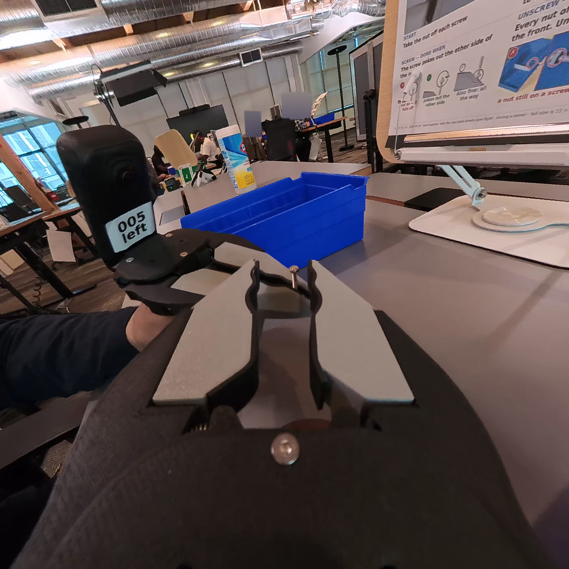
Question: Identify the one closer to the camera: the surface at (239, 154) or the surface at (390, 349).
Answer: Closer: the surface at (390, 349)

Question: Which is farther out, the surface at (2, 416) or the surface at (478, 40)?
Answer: The farther one is the surface at (2, 416).

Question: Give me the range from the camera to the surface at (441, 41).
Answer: 267 mm from the camera.

